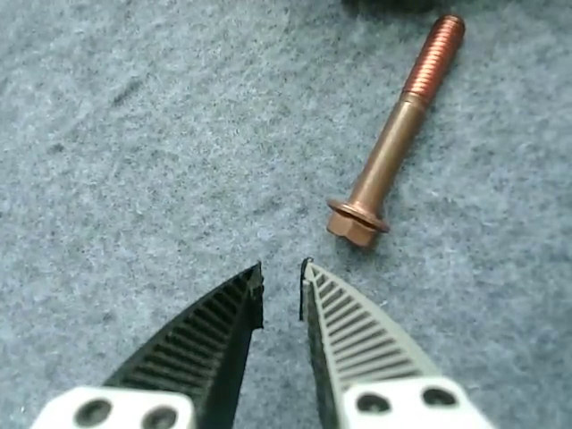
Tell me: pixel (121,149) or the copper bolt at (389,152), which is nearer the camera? The copper bolt at (389,152).
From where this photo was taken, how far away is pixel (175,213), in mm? 151 mm.
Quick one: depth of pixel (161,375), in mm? 84 mm.
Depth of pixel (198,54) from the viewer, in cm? 15.0 cm.
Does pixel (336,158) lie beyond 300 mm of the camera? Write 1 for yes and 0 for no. 0
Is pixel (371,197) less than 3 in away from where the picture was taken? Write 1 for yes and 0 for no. 0
